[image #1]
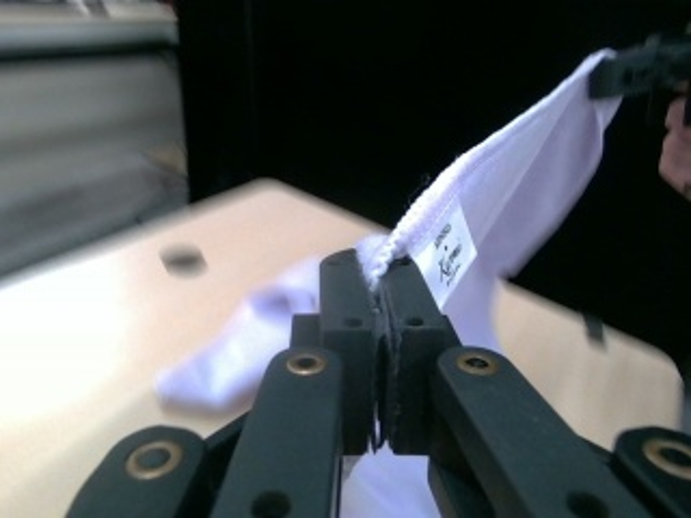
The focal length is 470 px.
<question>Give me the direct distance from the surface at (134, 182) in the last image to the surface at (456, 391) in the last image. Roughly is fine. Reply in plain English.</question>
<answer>Estimated: 2.24 m.</answer>
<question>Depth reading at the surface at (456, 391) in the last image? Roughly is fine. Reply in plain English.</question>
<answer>Maybe 0.06 m.</answer>
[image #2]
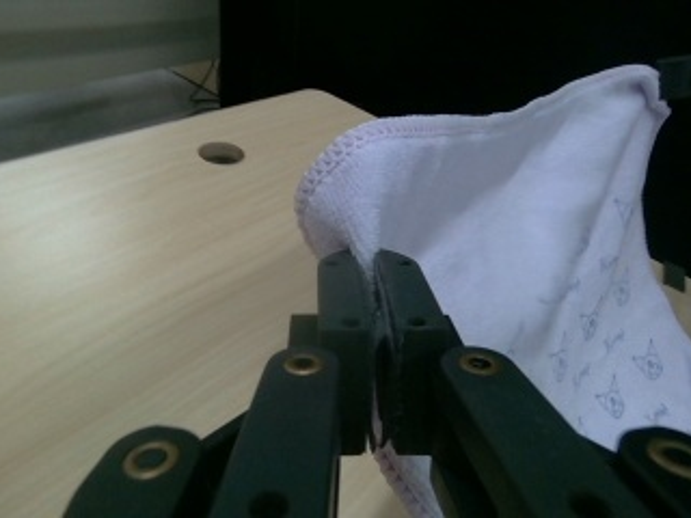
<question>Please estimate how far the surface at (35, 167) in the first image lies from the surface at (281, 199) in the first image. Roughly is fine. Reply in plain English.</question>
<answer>About 1.15 m, straight-line.</answer>
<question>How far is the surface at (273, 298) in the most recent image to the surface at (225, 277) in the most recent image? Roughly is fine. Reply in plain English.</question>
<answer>It comes to 0.04 m.</answer>
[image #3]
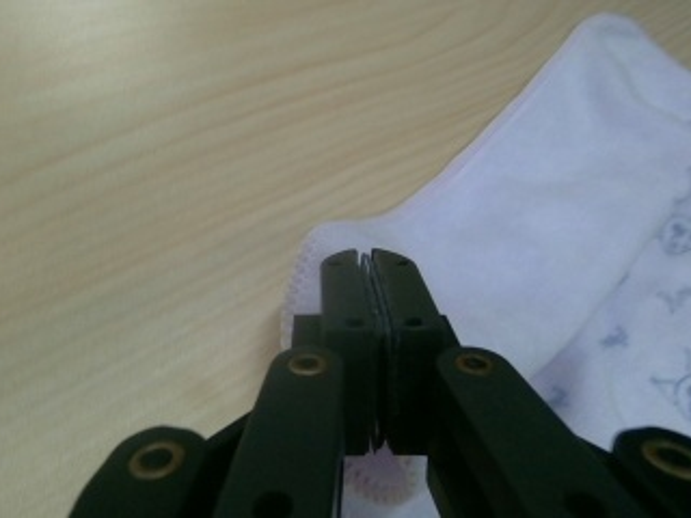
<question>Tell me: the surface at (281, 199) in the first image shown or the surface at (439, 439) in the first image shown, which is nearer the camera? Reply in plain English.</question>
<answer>Should be the surface at (439, 439) in the first image shown.</answer>
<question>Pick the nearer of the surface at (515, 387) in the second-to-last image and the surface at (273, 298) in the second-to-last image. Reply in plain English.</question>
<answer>The surface at (515, 387) in the second-to-last image is nearer the lens.</answer>
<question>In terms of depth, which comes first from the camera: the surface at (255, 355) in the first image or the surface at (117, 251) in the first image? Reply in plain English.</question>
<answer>Looks like the surface at (255, 355) in the first image.</answer>
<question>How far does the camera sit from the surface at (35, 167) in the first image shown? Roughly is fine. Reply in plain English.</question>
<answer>It's about 1.42 m away.</answer>
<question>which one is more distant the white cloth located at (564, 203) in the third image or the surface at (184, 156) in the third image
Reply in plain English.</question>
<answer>I'd go with the white cloth located at (564, 203) in the third image.</answer>
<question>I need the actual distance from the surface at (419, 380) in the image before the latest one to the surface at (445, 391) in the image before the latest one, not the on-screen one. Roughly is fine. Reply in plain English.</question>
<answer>~0.01 m</answer>
